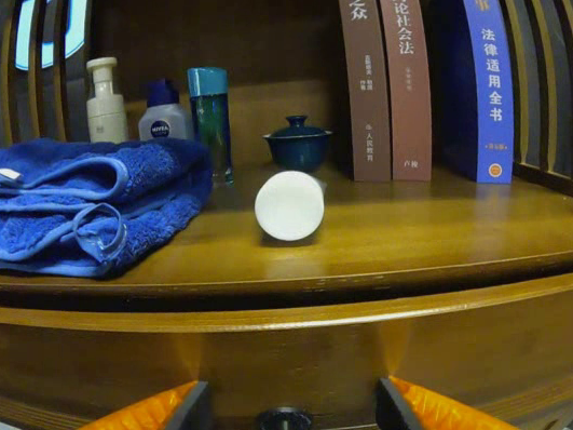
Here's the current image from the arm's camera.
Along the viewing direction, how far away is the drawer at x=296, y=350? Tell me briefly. Depth: 11.7cm.
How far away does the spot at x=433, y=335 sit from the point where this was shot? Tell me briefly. Close to 11.6cm.
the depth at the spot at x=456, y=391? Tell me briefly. 12.4cm, roughly.
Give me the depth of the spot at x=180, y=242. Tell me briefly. Approximately 20.1cm.
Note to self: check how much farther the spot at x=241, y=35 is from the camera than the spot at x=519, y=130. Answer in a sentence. The spot at x=241, y=35 sits 10.9cm further back.
